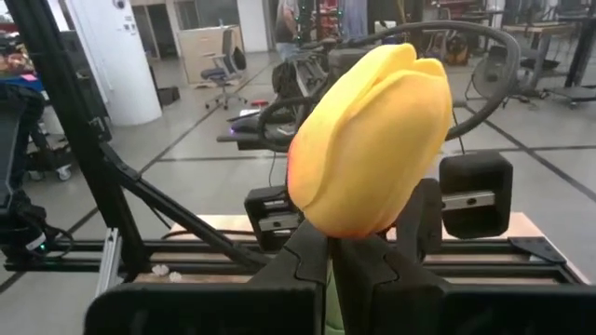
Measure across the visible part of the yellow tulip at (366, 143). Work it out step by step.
Physical size ≈ 5.6 cm
Opposite edges: (314, 225), (421, 59)
Size in pixels = sqrt((421 - 314)^2 + (225 - 59)^2) = 197 px
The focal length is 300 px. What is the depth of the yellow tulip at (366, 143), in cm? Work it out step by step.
Depth = focal length * physical size / size in pixels = 300 * 5.6 / 197 = 8.5 cm
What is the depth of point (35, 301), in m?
1.598
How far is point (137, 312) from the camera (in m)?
0.036
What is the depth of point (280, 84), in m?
0.520
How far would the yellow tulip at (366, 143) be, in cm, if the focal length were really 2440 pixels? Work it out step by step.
Depth = focal length * physical size / size in pixels = 2440 * 5.6 / 197 = 69.4 cm
